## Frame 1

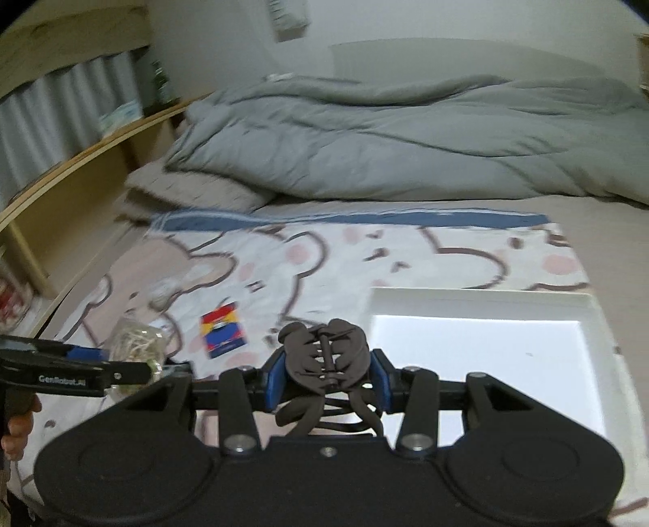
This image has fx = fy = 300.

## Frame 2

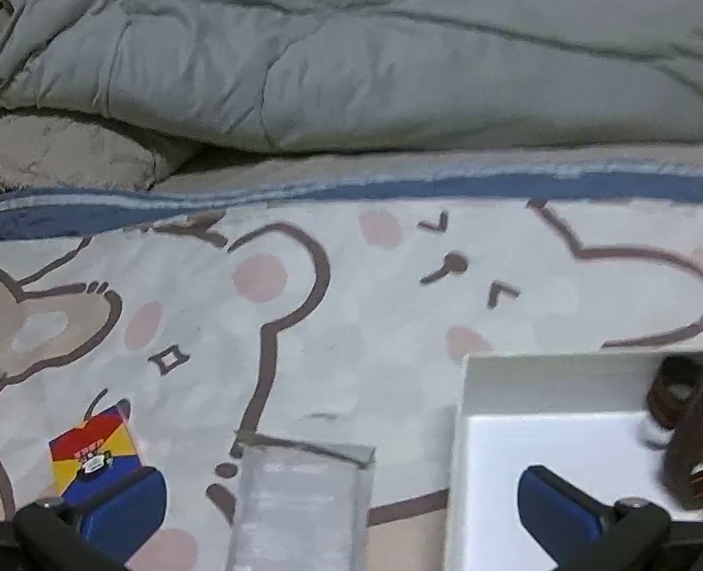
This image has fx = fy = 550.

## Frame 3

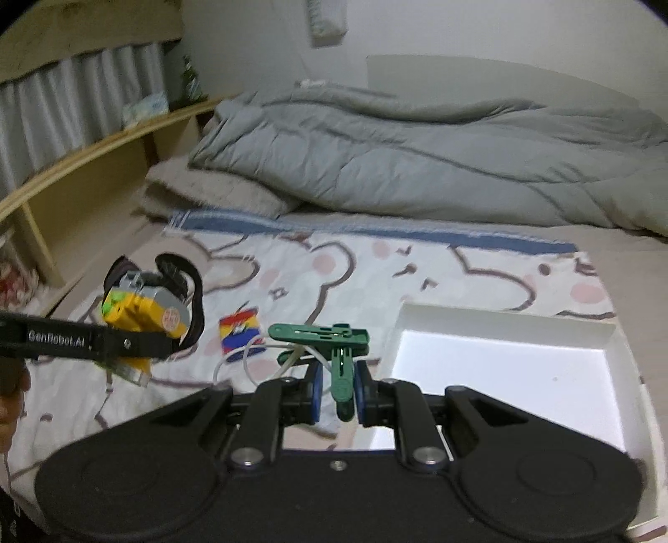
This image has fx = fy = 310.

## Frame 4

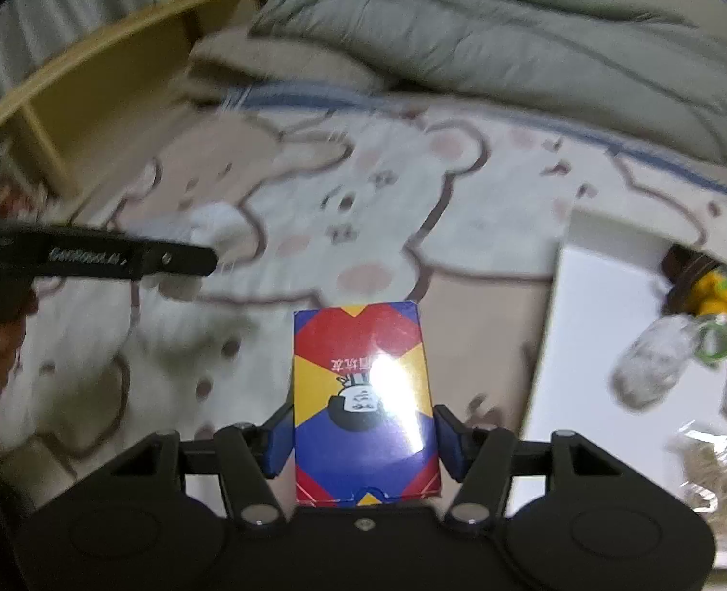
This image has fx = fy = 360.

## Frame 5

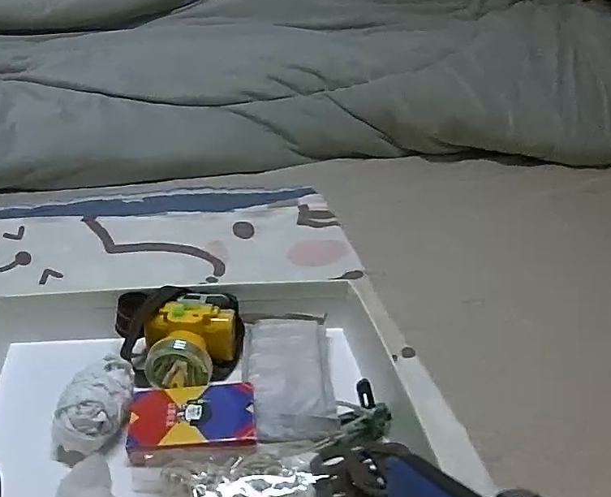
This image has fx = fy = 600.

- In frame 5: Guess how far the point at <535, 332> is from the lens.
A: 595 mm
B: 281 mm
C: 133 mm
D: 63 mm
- A
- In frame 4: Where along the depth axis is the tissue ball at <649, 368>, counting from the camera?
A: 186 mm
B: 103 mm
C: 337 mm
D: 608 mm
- A
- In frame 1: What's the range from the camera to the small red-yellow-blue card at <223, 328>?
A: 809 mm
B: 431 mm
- B
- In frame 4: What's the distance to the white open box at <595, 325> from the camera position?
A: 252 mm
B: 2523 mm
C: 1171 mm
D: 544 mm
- A
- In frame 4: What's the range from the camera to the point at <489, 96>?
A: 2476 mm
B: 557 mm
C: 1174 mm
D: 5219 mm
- B
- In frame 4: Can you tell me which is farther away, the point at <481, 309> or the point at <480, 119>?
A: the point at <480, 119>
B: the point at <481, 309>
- A
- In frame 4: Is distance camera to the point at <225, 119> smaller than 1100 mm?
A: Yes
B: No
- A
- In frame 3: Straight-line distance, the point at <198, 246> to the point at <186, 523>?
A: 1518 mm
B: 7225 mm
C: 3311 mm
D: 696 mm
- D
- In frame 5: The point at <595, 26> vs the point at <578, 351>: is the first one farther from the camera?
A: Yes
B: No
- A
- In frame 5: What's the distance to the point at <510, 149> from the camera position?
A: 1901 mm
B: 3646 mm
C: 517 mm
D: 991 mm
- D
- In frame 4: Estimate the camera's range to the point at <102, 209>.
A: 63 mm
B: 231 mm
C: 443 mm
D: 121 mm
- C
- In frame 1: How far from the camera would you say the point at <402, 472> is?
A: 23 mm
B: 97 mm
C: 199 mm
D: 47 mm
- D
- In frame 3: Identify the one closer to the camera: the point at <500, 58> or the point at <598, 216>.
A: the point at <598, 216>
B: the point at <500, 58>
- A
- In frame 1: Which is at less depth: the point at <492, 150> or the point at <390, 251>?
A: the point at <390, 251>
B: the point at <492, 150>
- A
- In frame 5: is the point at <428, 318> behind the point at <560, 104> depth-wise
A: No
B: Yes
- A
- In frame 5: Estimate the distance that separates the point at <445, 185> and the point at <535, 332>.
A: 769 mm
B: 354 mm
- B
